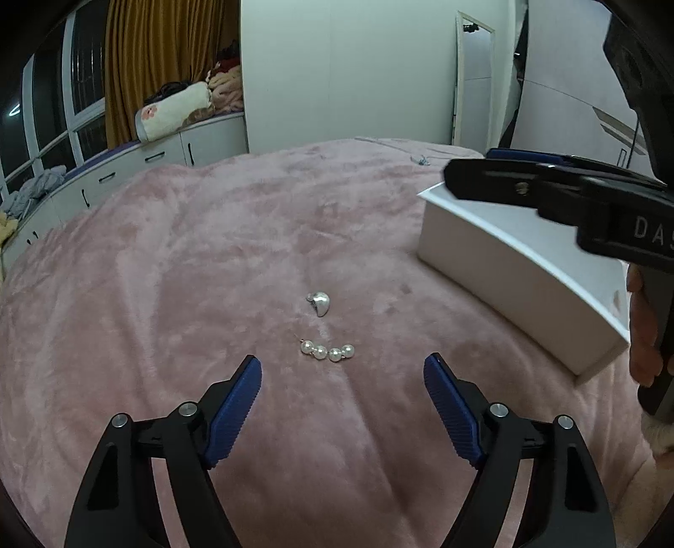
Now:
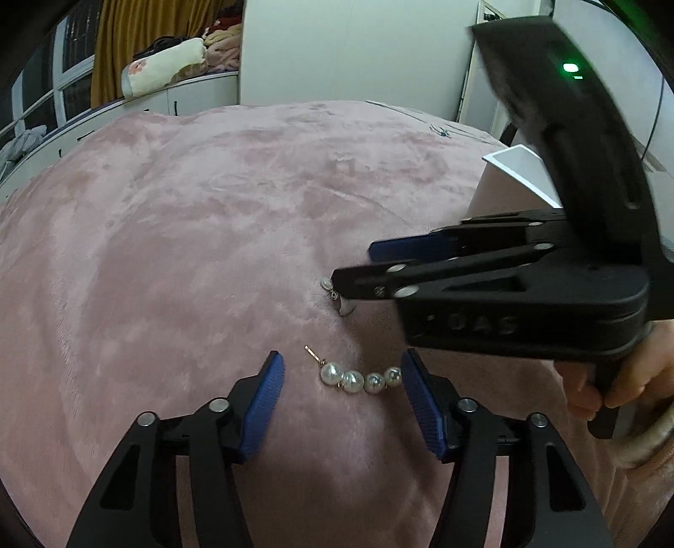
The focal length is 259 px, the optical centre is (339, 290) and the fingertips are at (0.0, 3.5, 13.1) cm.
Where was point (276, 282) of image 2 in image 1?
[277, 297]
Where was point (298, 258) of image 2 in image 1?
[292, 281]
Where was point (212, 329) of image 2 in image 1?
[238, 324]
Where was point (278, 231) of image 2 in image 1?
[279, 265]
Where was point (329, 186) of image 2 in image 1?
[316, 228]
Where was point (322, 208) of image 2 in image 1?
[310, 246]
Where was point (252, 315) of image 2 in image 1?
[262, 316]
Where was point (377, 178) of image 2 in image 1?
[354, 216]
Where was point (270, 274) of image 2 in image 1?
[273, 293]
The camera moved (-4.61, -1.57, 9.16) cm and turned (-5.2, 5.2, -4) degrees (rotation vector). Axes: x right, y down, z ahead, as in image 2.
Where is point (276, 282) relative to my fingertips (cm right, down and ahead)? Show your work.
In image 1: (277, 297)
Lens distortion: small
Corrected for the turn = (277, 297) rotated by (5.2, -5.2, 4) degrees = (252, 268)
Parallax in x = 252 - 276 = -24 px
Pixels from centre = 252 - 339 = -87 px
Depth = (focal length · move right - pixels from centre · move ahead) / parallax = (259 · (-4.61) - (-87) · 9.16) / (-24) = (-1193.99 - (-796.92)) / (-24) = -397.07 / (-24) = 16.5 cm
Right of the camera = (x - centre x) · depth / focal length = (276 - 339) · 16.5 / 259 = -4.0 cm
Down from the camera = (y - centre y) · depth / focal length = (282 - 290) · 16.5 / 259 = -0.5 cm
Offset = (right, down, depth) - fingertips = (-4.0, -0.5, 16.5) - (0.0, 3.5, 13.1) = (-4.0, -4.0, 3.4) cm
Between the fingers? no
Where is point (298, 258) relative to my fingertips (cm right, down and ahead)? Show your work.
In image 1: (292, 281)
Lens distortion: small
Corrected for the turn = (292, 281) rotated by (5.2, -5.2, 4) degrees = (268, 253)
Parallax in x = 268 - 298 = -30 px
Pixels from centre = 268 - 339 = -71 px
Depth = (focal length · move right - pixels from centre · move ahead) / parallax = (259 · (-4.61) - (-71) · 9.16) / (-30) = (-1193.99 - (-650.36)) / (-30) = -543.63 / (-30) = 18.1 cm
Right of the camera = (x - centre x) · depth / focal length = (298 - 339) · 18.1 / 259 = -2.9 cm
Down from the camera = (y - centre y) · depth / focal length = (258 - 290) · 18.1 / 259 = -2.2 cm
Offset = (right, down, depth) - fingertips = (-2.9, -2.2, 18.1) - (0.0, 3.5, 13.1) = (-2.9, -5.7, 5.0) cm
Between the fingers? no
